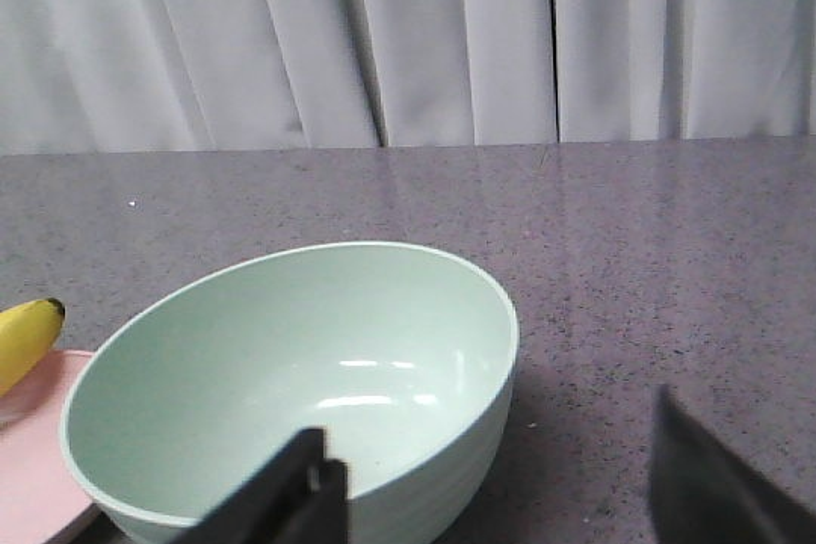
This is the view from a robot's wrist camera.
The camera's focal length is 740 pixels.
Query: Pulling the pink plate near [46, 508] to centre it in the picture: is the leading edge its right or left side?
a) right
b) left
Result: a) right
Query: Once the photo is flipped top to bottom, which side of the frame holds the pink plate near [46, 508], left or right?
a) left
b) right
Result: a) left
